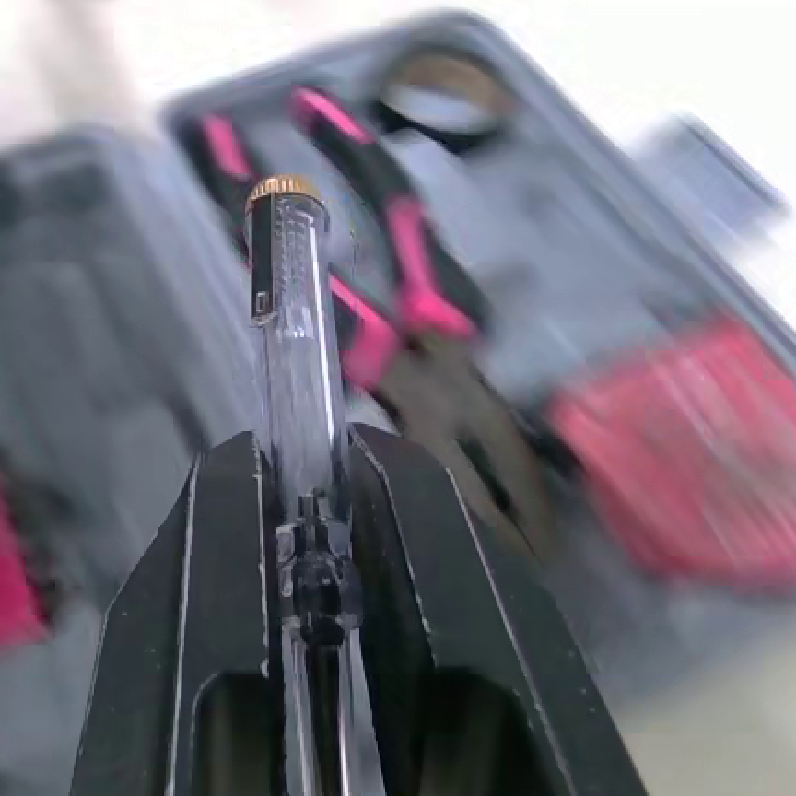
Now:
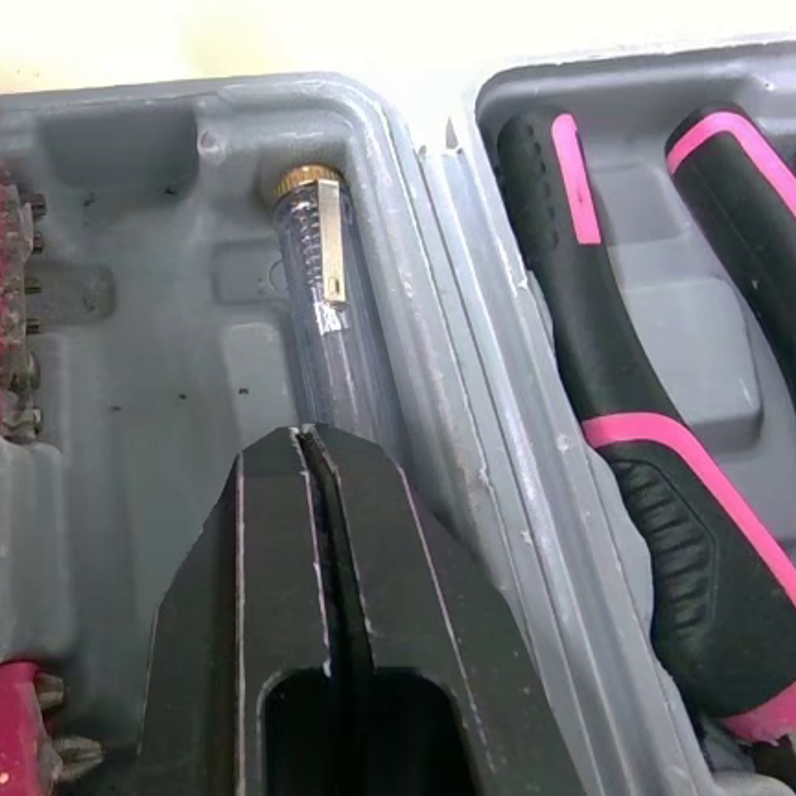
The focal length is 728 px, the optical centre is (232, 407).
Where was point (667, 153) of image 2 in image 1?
[291, 119]
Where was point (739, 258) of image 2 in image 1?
[336, 167]
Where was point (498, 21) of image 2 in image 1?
[192, 73]
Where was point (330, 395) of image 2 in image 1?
[118, 291]
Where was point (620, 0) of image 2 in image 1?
[263, 45]
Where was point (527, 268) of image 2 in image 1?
[217, 200]
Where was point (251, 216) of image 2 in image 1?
[59, 214]
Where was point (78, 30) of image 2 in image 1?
out of view
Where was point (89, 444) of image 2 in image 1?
out of view
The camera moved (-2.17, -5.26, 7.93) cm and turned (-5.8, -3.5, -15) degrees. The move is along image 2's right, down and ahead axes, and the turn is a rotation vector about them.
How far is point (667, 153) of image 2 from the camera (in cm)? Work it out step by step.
Match in image 1: (291, 119)
Lens distortion: small
With the camera's turn undone = (291, 119) rotated by (5.8, 3.5, 15) degrees = (426, 60)
Shift in x = 426 - 667 = -241 px
Pixels from centre = 426 - 232 = 194 px
Depth = (focal length · move right - pixels from centre · move ahead) / shift = (728 · (-2.17) - 194 · 7.93) / (-241) = (-1579.76 - 1538.42) / (-241) = -3118.18 / (-241) = 12.9 cm
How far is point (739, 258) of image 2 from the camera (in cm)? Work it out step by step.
Match in image 1: (336, 167)
Lens distortion: too large to triangulate
Depth by eye ≈ 11.6 cm
